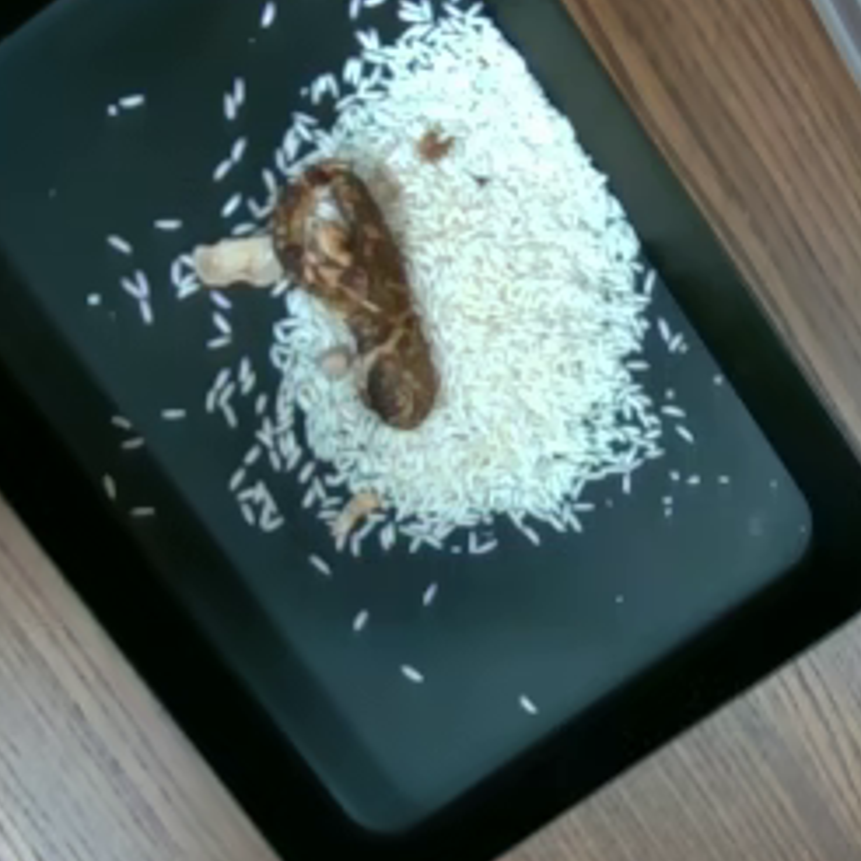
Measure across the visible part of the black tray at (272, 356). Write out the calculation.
True span ≈ 20.5 cm
Opposite edges: (30, 521), (629, 115)
Span in the image = √((629 − 30)² + (521 − 115)²) = 724 px
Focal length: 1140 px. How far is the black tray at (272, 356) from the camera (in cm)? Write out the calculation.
Distance = focal length × true span / span in the image = 1140 × 20.5 / 724 = 32.3 cm
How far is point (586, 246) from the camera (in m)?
0.318
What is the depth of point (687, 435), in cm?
32.7
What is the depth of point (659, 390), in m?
0.325
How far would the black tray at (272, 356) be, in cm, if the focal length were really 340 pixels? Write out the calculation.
Distance = focal length × true span / span in the image = 340 × 20.5 / 724 = 9.6 cm
